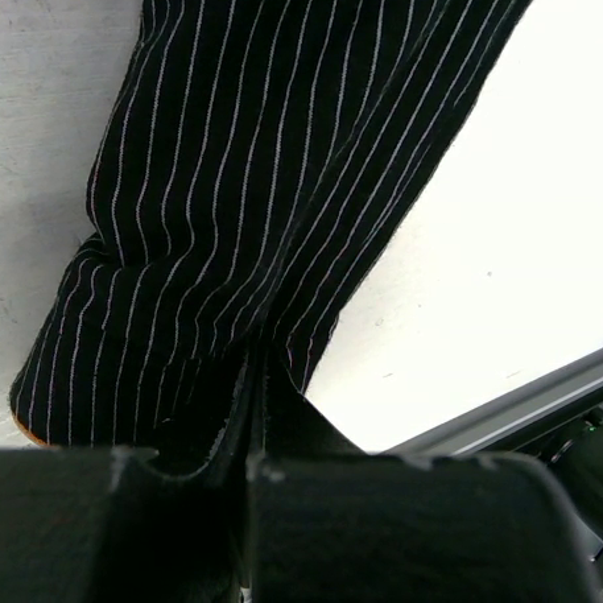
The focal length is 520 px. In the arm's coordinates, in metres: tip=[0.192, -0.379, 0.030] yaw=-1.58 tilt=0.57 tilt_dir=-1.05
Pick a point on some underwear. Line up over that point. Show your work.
Underwear: at (268, 168)
Where the gripper would land: (239, 323)
Gap right in the picture ≈ 0.002 m
Gap up in the picture ≈ 0.055 m
Picture right, in the arm's axes = (cos(yaw), sin(yaw)) = (cos(-1.58), sin(-1.58)) = (-0.009, -1.000)
Picture up, in the arm's axes = (-sin(yaw), cos(yaw)) = (1.000, -0.009)
Move = gap right * picture right + gap up * picture up = 0.002 * (-0.009, -1.000) + 0.055 * (1.000, -0.009) = (0.055, -0.002) m
Goal = tip + move = (0.192, -0.379) + (0.055, -0.002) = (0.247, -0.381) m
Distance to move = sqrt(0.055^2 + (-0.002)^2) = 0.055 m
Lined up before the move (within 0.02 m)? 0.055 >= 0.02, so no
